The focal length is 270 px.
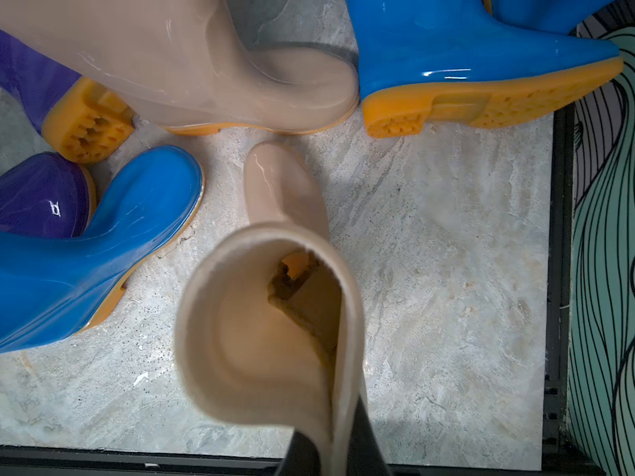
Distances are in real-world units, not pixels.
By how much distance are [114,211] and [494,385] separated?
1.549 ft

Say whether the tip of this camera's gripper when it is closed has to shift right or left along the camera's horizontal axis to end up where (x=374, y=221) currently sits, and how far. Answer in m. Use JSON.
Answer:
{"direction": "right", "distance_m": 0.067}

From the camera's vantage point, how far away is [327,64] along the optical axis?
0.913 ft

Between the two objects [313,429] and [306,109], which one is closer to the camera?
[313,429]

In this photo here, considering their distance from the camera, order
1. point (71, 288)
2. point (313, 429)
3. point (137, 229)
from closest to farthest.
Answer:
point (313, 429) < point (71, 288) < point (137, 229)

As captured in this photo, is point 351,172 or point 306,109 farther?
point 351,172

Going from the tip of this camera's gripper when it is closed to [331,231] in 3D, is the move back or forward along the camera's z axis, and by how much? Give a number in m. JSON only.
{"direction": "forward", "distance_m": 0.232}

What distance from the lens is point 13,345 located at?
0.247 metres

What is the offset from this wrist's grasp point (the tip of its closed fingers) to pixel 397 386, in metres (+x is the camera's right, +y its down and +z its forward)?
(0.095, 0.120, 0.233)

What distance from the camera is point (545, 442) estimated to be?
1.090 feet

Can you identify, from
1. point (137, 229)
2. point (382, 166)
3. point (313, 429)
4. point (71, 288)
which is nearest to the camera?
point (313, 429)

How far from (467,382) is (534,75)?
31.8 cm

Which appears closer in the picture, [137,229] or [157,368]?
[137,229]

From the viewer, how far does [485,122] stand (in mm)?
295

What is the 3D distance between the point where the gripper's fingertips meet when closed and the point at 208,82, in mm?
238

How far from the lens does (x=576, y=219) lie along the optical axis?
0.353 m

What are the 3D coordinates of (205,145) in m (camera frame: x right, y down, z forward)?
(-0.136, -0.106, 0.330)

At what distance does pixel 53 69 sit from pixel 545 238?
1.901ft

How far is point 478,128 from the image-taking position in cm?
31.2

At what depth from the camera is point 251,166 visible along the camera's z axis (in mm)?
304

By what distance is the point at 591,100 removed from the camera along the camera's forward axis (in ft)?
1.119

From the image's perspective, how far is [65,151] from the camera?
0.966 feet

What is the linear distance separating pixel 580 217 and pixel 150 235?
538mm

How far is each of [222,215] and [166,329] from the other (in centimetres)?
14.9

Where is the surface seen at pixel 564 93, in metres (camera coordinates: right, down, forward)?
(0.231, -0.126, 0.241)

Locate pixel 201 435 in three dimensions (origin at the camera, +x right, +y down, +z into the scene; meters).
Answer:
(-0.144, 0.229, 0.339)

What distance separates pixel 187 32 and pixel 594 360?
52.6 cm
